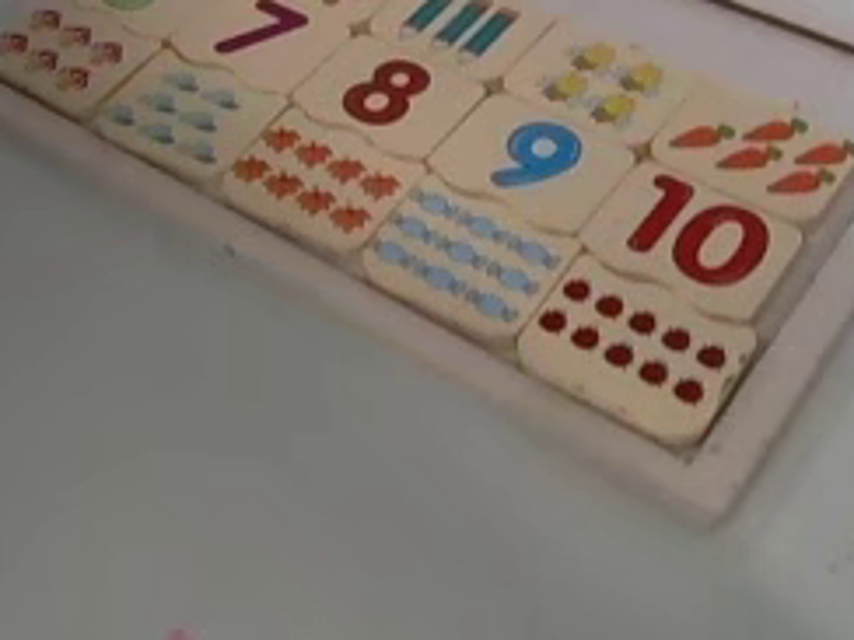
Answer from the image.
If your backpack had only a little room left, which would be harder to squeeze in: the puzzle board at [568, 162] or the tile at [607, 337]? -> The puzzle board
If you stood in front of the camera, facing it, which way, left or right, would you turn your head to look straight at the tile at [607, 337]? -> Left
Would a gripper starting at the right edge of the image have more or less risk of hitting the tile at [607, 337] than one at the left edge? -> More
